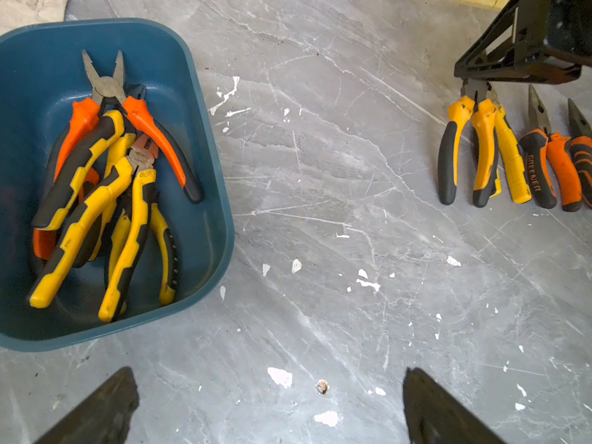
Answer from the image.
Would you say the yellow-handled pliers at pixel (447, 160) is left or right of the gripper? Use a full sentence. From the hand's current position, the yellow-handled pliers at pixel (447, 160) is to the right.
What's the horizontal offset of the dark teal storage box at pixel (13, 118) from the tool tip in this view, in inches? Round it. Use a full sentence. In the left-right direction, the dark teal storage box at pixel (13, 118) is displaced from the claw by 8 in to the left.
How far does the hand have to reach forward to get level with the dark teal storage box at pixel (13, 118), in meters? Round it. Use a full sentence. Moving straight along its axis, the tool tip reaches the level of the dark teal storage box at pixel (13, 118) after 0.18 m.
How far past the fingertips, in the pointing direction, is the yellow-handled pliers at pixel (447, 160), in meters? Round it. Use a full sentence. The axial distance from the jaws to the yellow-handled pliers at pixel (447, 160) is 0.24 m.
